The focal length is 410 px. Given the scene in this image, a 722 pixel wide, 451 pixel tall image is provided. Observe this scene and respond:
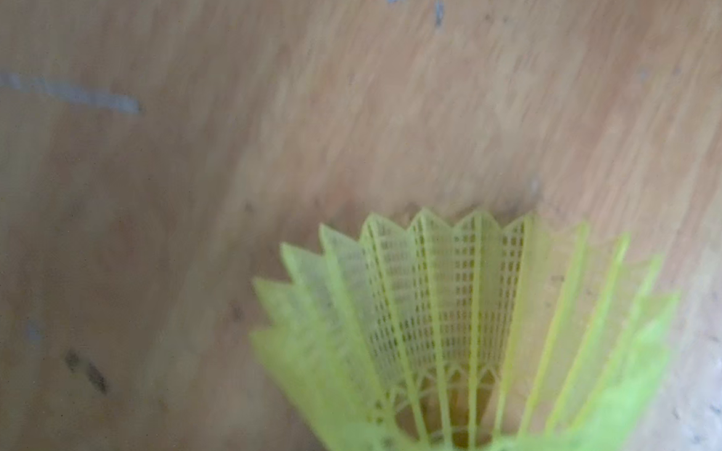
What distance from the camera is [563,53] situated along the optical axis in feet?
0.30

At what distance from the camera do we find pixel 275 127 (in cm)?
10.8

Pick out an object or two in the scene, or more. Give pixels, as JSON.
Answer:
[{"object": "neon yellow-green shuttlecock", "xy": [461, 389]}]

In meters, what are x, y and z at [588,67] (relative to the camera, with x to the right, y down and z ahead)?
(0.053, -0.035, 0.089)

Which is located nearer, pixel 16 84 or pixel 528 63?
pixel 528 63

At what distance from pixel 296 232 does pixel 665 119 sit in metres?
0.09

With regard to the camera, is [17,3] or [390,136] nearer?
[390,136]

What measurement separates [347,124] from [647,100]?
0.07 metres

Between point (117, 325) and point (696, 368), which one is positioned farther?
point (117, 325)

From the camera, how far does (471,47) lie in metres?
0.10

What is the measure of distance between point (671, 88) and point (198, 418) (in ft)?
0.44

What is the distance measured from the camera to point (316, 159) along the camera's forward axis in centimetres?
10.4

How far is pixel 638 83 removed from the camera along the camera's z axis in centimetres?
8.6

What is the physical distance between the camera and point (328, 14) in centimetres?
10.6

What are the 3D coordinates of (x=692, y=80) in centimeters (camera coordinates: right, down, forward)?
(7.6, -3.2, 8.3)

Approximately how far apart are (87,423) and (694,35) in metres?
0.17

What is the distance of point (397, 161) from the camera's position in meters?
0.10

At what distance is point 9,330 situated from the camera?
0.12 m
